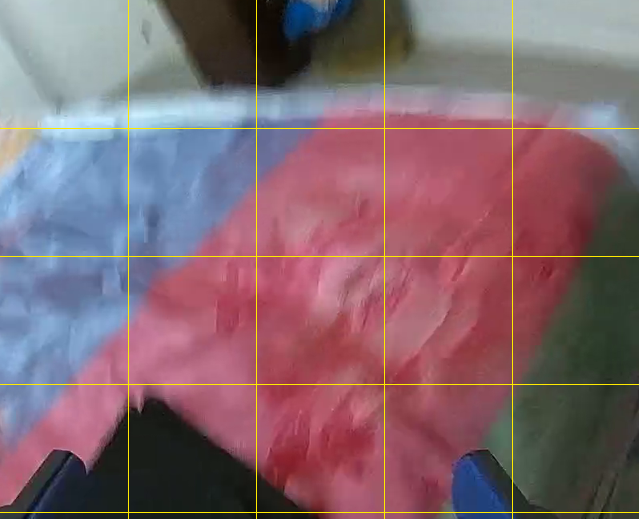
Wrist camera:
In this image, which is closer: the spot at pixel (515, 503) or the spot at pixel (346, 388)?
The spot at pixel (515, 503).
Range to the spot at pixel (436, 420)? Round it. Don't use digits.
Nineteen centimetres.
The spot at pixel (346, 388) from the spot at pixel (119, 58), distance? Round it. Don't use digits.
Two hundred ninety-six centimetres.
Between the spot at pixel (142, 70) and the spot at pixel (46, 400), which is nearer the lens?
The spot at pixel (46, 400).
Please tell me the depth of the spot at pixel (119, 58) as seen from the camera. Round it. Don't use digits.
Two hundred sixty-one centimetres.
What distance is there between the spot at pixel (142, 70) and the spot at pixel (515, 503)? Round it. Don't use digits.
Three hundred fifteen centimetres.
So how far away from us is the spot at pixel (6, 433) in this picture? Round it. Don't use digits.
Twenty-nine centimetres.
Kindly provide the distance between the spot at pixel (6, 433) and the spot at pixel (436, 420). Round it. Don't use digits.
Thirty centimetres.
